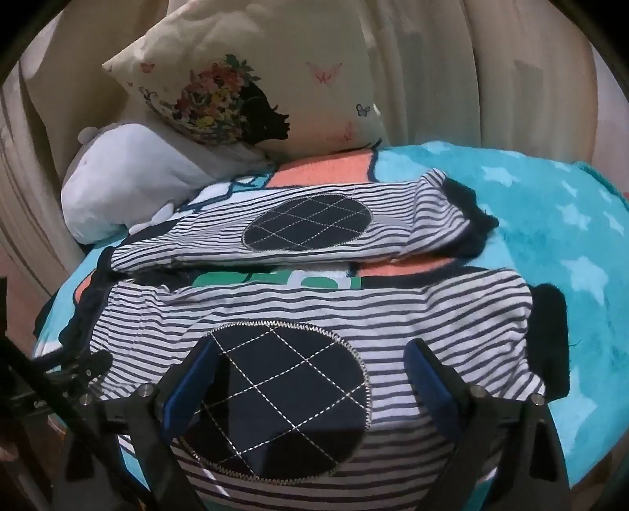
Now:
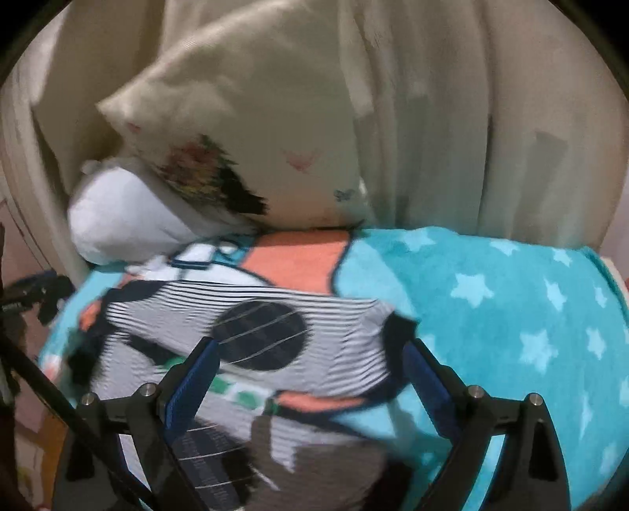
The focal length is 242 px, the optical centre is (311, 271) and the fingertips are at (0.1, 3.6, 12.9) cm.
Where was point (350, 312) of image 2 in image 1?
[404, 190]
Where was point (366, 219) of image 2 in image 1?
[383, 139]
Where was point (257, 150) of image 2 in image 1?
[283, 65]
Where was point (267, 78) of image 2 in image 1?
[295, 3]
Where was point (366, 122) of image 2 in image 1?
[371, 53]
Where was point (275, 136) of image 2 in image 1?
[301, 51]
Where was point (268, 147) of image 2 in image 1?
[294, 62]
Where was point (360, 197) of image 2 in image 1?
[376, 116]
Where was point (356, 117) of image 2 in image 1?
[365, 45]
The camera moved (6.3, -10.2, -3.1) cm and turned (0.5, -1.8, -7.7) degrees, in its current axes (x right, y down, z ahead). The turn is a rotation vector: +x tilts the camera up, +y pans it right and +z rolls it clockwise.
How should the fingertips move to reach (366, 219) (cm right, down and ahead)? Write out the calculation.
In image 1: (383, 139)
Lens distortion: too large to triangulate
Depth ≈ 34.3 cm
Right of the camera ≈ 8.1 cm
Down from the camera ≈ -7.6 cm
Offset = (right, down, depth) - fingertips = (8.1, -7.6, 34.3) - (0.1, 3.6, 12.9) = (8.0, -11.2, 21.4) cm
Between the fingers? no
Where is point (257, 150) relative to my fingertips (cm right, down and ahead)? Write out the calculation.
In image 1: (283, 65)
Lens distortion: too large to triangulate
Depth ≈ 22.8 cm
Right of the camera ≈ -5.6 cm
Down from the camera ≈ -12.7 cm
Offset = (right, down, depth) - fingertips = (-5.6, -12.7, 22.8) - (0.1, 3.6, 12.9) = (-5.7, -16.3, 9.9) cm
Between the fingers? no
